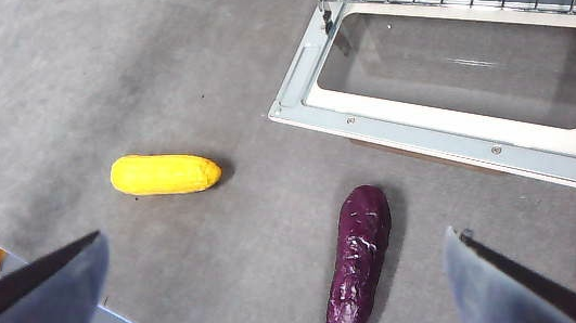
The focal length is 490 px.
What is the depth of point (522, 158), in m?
0.36
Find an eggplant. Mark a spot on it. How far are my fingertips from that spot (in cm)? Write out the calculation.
Where the fingertips would meet: pixel (282, 242), depth: about 13.4 cm
Eggplant: pixel (365, 214), depth: about 39.3 cm
Ahead = object depth - fingertip depth = 39.3 - 13.4 = 25.9 cm
Right of the fingertips: about 6.6 cm
Down from the fingertips: about 2.7 cm
Distance = sqrt(ahead^2 + right^2 + down^2) = sqrt(25.9^2 + 6.6^2 + 2.7^2) = 26.9 cm
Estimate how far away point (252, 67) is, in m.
0.56
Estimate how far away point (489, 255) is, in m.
0.12
